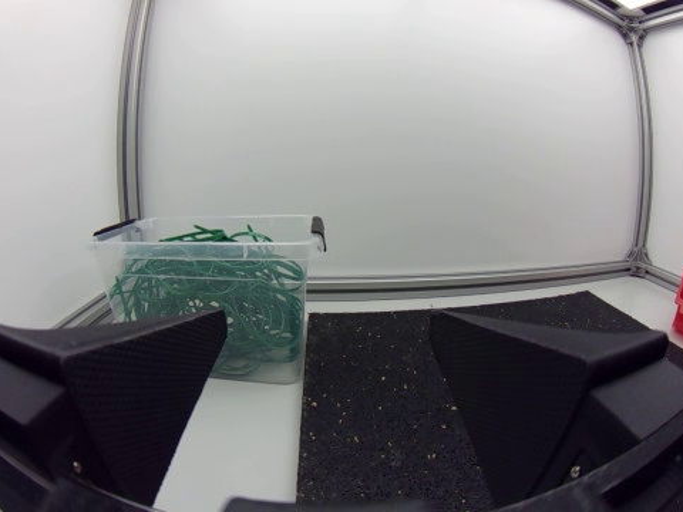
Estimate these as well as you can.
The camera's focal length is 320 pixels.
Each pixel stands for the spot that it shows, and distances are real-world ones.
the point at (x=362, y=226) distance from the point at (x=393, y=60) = 34.0cm
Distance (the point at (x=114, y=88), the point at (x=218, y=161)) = 27.6cm
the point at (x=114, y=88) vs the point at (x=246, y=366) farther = The point at (x=114, y=88)
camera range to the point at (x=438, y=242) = 65.0cm
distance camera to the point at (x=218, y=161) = 57.4cm
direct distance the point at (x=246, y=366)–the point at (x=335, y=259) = 33.4cm
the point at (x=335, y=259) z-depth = 64.5cm
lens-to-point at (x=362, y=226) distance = 63.0cm
